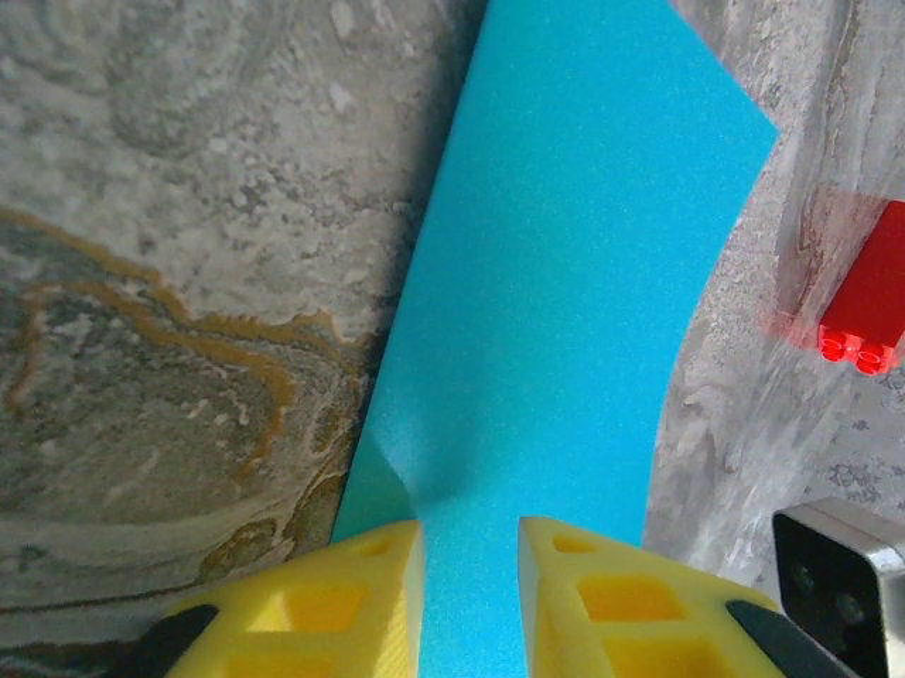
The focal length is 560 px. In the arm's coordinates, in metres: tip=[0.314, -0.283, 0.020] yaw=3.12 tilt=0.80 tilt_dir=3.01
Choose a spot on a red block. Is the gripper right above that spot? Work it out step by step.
Red block: at (863, 324)
Going straight down, the gripper lands at: (455, 538)
Gap right in the image ≈ 0.251 m
Gap up in the image ≈ -0.049 m, ignoring height (the point only appears above the landing spot because of the viewpoint)
Image right, in the arm's axes = (cos(yaw), sin(yaw)) = (cos(3.12), sin(3.12)) = (-1.000, 0.022)
Image up, in the arm's axes = (-sin(yaw), cos(yaw)) = (-0.022, -1.000)
Move = gap right × image right + gap up × image up = 0.251 × (-1.000, 0.022) + (-0.049) × (-0.022, -1.000) = (-0.250, 0.055) m
New position = tip + move = (0.314, -0.283) + (-0.250, 0.055) = (0.064, -0.228) m
Distance to move = √((-0.250)² + 0.055²) = 0.256 m
Lined up (within 0.02 m)? 0.256 ≥ 0.02, so no
